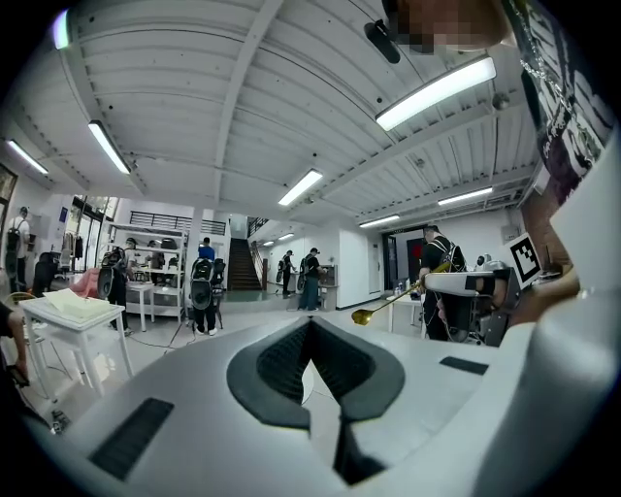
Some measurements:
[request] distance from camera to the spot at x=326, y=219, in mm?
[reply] The depth is 4771 mm.
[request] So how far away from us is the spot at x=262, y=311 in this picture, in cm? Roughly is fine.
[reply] The camera is 375 cm from the spot at x=262, y=311.
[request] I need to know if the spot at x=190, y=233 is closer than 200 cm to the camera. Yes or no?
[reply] no
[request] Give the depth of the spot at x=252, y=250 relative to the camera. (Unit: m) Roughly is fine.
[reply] I'd estimate 6.24 m.
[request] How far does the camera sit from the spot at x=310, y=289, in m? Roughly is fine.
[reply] 4.09 m, roughly.
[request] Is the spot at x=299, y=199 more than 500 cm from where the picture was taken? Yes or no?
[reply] no
